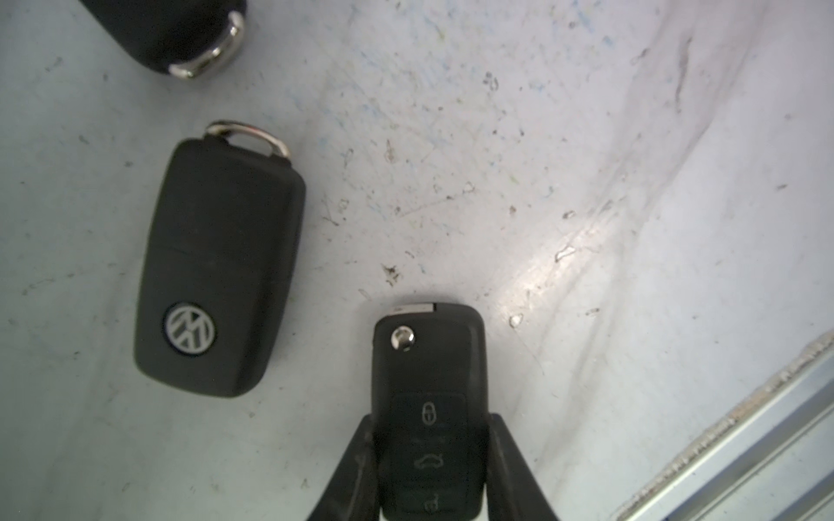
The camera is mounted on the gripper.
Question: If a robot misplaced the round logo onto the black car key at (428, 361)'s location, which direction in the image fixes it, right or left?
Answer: left

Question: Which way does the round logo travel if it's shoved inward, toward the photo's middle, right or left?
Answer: right

